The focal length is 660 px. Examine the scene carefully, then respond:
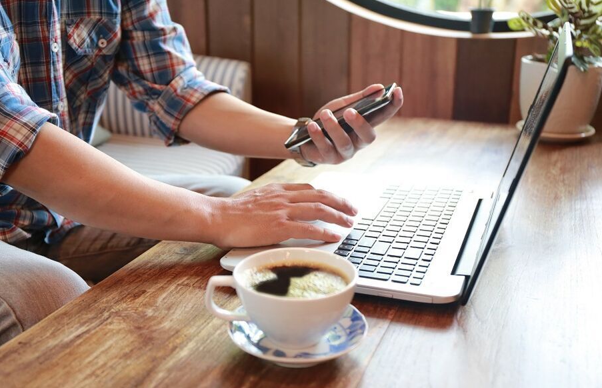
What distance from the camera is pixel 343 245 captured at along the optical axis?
85 centimetres

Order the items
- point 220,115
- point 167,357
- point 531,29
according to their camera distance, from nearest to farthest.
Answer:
1. point 167,357
2. point 220,115
3. point 531,29

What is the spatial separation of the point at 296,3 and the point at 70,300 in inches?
51.9

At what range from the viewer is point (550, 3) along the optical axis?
1466 millimetres

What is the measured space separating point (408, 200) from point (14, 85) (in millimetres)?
601

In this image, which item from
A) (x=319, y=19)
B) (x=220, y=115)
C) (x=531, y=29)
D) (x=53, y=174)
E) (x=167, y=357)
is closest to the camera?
(x=167, y=357)

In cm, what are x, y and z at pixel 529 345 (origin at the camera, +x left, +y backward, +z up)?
(-23, -66, -15)

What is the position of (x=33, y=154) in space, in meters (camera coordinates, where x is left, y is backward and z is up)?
(0.34, -0.85, 0.05)

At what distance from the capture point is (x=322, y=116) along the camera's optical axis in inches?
41.6

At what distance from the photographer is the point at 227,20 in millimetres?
2068

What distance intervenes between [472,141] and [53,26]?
0.93 metres

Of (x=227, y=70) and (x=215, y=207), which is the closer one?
(x=215, y=207)

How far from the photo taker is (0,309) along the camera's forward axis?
80 centimetres

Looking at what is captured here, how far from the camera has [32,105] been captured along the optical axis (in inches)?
35.2

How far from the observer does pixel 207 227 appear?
859mm

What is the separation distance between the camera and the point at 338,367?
2.04ft

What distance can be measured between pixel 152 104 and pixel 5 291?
61cm

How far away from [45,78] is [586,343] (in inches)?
37.1

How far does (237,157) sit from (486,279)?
4.32ft

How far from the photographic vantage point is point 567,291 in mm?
781

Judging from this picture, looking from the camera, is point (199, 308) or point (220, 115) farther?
point (220, 115)

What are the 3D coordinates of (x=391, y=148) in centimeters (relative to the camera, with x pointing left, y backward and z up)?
(-20, -145, 10)

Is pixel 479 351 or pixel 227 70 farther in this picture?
pixel 227 70
